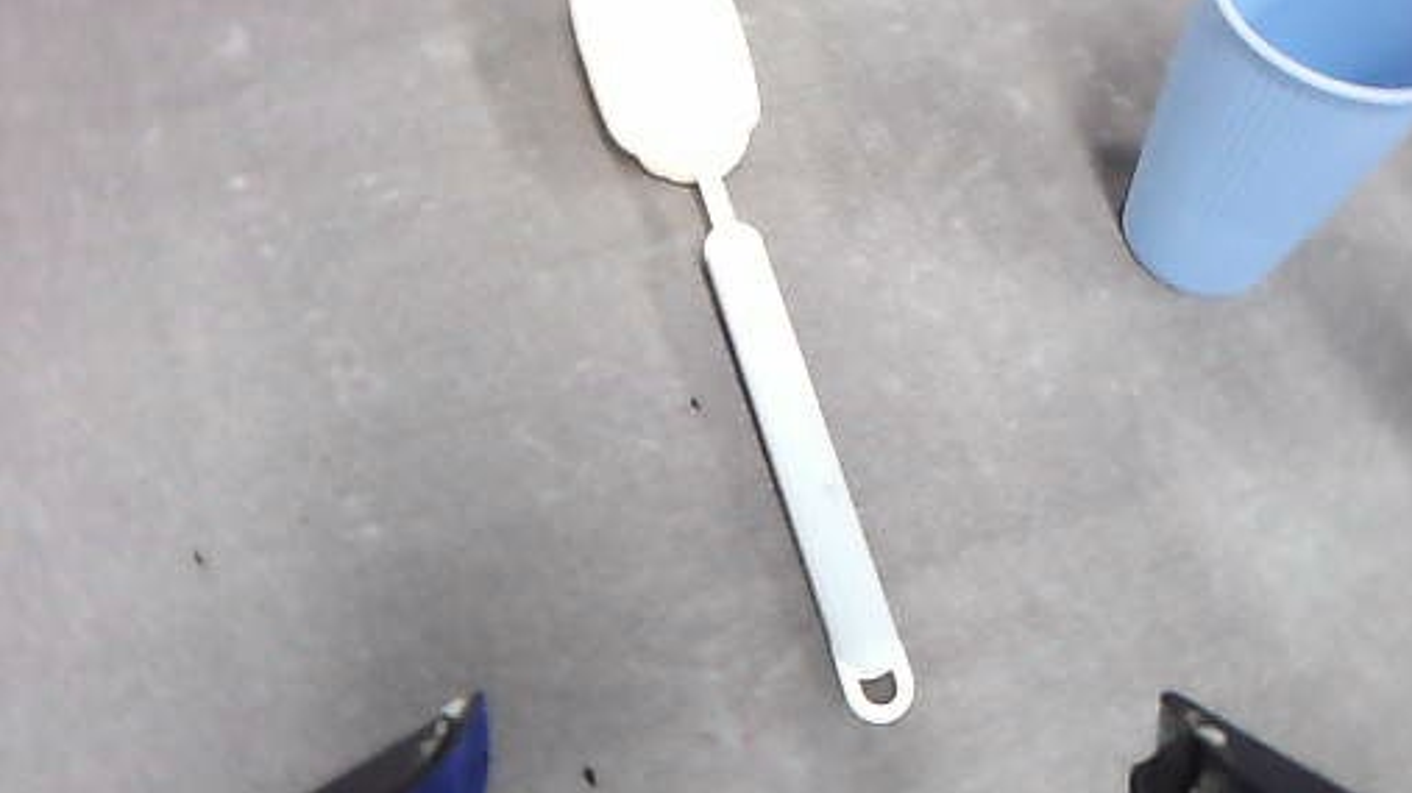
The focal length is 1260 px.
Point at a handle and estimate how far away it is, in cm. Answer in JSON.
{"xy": [870, 658], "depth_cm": 35.8}
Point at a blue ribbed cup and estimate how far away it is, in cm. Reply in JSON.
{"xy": [1329, 31], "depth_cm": 40.7}
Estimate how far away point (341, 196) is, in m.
0.418
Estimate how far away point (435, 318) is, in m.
0.399
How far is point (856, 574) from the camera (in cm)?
36.7
